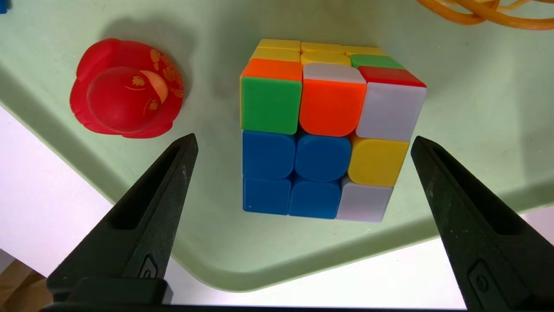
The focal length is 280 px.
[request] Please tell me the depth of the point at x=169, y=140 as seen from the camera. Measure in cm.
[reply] 15.9
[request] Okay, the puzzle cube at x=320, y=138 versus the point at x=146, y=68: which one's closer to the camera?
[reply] puzzle cube at x=320, y=138
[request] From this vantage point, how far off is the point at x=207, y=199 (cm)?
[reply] 18.2
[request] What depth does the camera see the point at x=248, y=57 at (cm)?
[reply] 13.3
